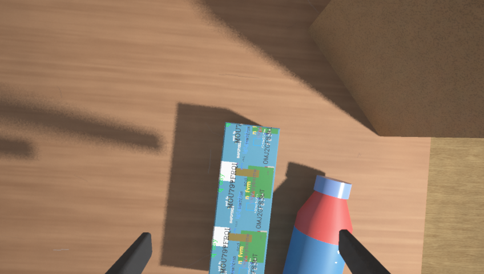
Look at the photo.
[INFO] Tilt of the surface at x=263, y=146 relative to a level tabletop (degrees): 0
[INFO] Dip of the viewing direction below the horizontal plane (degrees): 86
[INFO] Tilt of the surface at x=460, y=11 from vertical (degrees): 0
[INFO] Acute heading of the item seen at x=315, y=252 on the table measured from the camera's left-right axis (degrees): 76
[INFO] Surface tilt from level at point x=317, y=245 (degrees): 27
